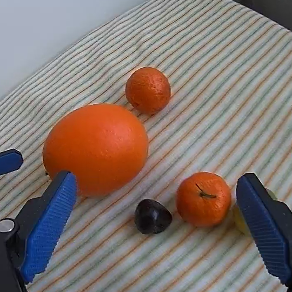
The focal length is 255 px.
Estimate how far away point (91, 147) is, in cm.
15.1
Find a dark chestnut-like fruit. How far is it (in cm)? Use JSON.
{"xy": [151, 216], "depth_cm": 15.4}
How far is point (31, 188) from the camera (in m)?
0.196
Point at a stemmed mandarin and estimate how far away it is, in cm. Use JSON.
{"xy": [202, 199], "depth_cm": 14.8}
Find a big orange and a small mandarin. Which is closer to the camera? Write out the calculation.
Big orange: at (95, 148), depth ≈ 15.2 cm
Small mandarin: at (148, 90), depth ≈ 19.8 cm
Compare the depths: 15.2 < 19.8
Closer to the camera: big orange
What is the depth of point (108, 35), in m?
0.291
